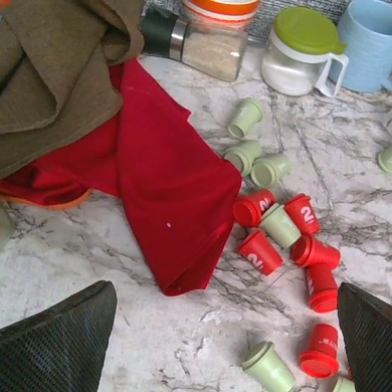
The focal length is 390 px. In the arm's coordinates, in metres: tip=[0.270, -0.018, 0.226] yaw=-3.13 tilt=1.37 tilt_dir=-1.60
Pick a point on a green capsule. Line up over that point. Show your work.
Green capsule: at (269, 369)
Spot straight below the gripper: (173, 381)
Error right in the picture ≈ 0.080 m
Error up in the picture ≈ 0.008 m
Picture right, in the arm's axes = (cos(yaw), sin(yaw)) = (cos(-3.13), sin(-3.13)) = (-1.000, -0.012)
Picture up, in the arm's axes = (-sin(yaw), cos(yaw)) = (0.012, -1.000)
Move = error right × picture right + error up × picture up = 0.080 × (-1.000, -0.012) + 0.008 × (0.012, -1.000) = (-0.080, -0.009) m
Target = tip + move = (0.270, -0.018) + (-0.080, -0.009) = (0.190, -0.027) m
Length of the move = √((-0.080)² + (-0.009)²) = 0.081 m
Lined up before moving (within 0.02 m)? 0.081 ≥ 0.02, so no
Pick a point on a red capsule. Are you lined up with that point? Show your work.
Red capsule: at (320, 352)
Spot straight below the gripper: (173, 381)
Error right in the picture ≈ 0.126 m
Error up in the picture ≈ 0.024 m
Picture right, in the arm's axes = (cos(yaw), sin(yaw)) = (cos(-3.13), sin(-3.13)) = (-1.000, -0.012)
Picture up, in the arm's axes = (-sin(yaw), cos(yaw)) = (0.012, -1.000)
Move = error right × picture right + error up × picture up = 0.126 × (-1.000, -0.012) + 0.024 × (0.012, -1.000) = (-0.126, -0.026) m
Target = tip + move = (0.270, -0.018) + (-0.126, -0.026) = (0.144, -0.044) m
Length of the move = √((-0.126)² + (-0.026)²) = 0.129 m
Lined up (within 0.02 m)? 0.129 ≥ 0.02, so no
